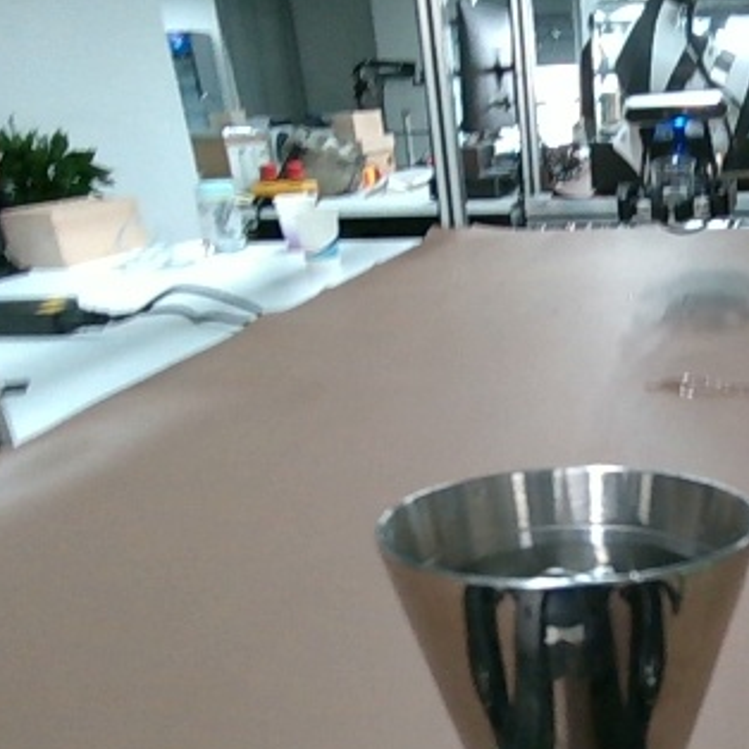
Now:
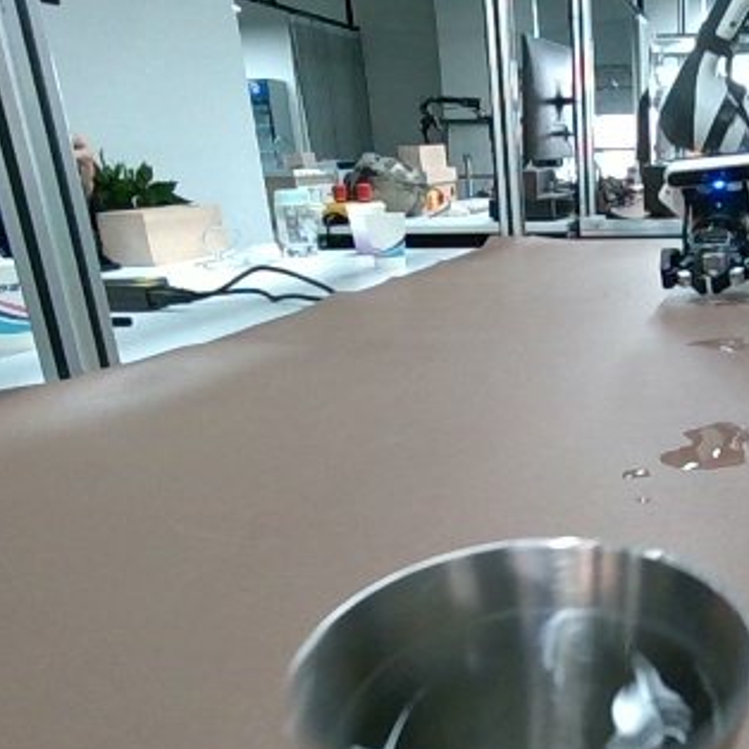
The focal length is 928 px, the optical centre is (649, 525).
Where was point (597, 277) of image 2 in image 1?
[546, 286]
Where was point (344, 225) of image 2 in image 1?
[274, 211]
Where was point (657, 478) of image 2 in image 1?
hidden
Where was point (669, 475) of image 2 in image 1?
hidden
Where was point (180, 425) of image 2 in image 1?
[84, 528]
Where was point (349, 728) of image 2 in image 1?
moved
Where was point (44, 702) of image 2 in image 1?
out of view
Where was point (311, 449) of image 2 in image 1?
[233, 565]
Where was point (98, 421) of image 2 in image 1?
out of view
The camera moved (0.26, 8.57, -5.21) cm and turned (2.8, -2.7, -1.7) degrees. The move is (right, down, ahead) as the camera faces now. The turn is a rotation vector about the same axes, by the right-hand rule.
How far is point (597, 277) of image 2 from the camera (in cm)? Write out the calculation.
Same point in image 1: (546, 286)
Lens distortion: small
With the camera's turn undone = (546, 286) rotated by (-2.8, 2.7, 1.7) degrees = (597, 332)
Parallax in y = 332 - 277 = 55 px
Pixels from centre = 332 - 525 = -193 px
Depth = (focal length · move down - pixels from centre · move ahead) / parallax = (928 · 8.57 - (-193) · (-5.21)) / 55 = (7952.96 - 1005.53) / 55 = 6947.43 / 55 = 126.3 cm
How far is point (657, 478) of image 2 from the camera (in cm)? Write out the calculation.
Same point in image 1: hidden, so can't triangulate
Depth ≈ 49.8 cm
